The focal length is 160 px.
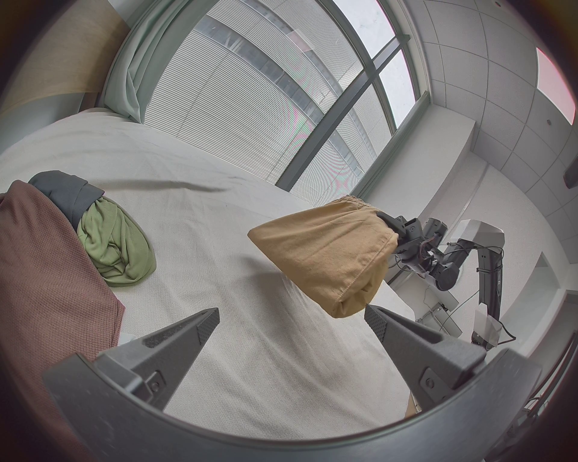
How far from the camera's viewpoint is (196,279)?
0.22m

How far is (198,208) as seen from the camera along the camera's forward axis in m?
0.36

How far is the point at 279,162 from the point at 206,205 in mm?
1119

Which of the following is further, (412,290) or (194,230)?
(412,290)

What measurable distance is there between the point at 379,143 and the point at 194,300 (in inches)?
96.88

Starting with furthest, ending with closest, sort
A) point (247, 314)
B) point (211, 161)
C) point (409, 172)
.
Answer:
point (409, 172)
point (211, 161)
point (247, 314)

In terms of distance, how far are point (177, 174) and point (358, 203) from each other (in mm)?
521

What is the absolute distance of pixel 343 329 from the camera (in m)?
0.34

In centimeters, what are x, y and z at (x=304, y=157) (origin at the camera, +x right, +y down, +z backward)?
(15.1, -70.0, -138.0)

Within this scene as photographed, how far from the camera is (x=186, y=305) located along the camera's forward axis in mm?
178

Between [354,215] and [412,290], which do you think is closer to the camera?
[354,215]

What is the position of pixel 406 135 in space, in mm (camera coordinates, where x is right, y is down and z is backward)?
(1697, -1391, -1688)

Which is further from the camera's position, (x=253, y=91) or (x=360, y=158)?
(x=360, y=158)

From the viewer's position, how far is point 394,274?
2096 mm

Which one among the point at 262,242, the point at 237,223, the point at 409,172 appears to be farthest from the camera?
the point at 409,172

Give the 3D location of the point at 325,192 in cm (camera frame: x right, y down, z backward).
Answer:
(44.5, -46.9, -183.4)

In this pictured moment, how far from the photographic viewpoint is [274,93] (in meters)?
0.93

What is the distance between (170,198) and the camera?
0.32 m

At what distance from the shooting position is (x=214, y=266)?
261 mm

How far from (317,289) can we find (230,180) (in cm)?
66.0

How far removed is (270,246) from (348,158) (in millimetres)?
1799

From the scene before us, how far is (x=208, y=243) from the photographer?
0.976 ft

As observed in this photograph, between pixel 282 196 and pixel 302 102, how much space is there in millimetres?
857
